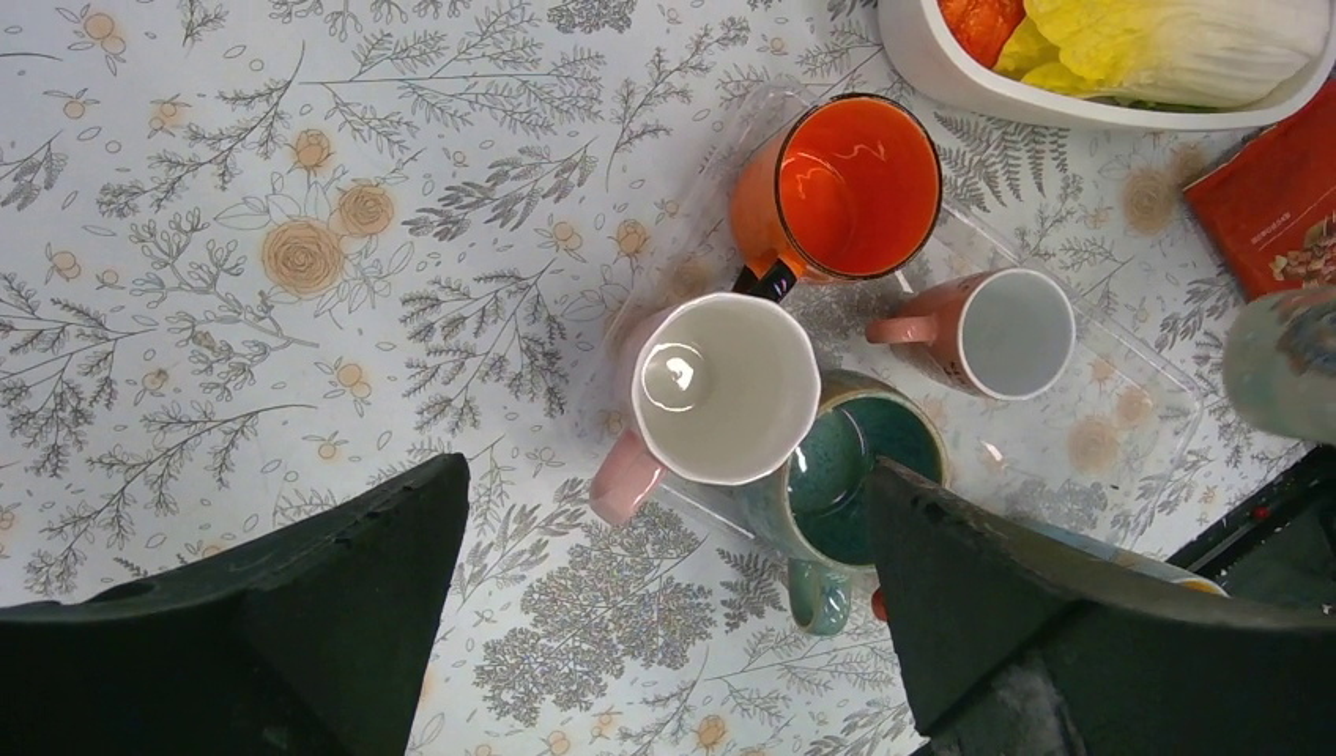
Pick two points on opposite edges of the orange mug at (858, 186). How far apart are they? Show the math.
Real span ≈ 10.9 cm
Edge pixels: (731, 215), (940, 168)
Span in pixels = √((940 − 731)² + (215 − 168)²) = 214 px
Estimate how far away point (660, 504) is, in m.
0.403
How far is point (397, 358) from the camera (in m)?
0.366
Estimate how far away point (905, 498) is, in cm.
12.3
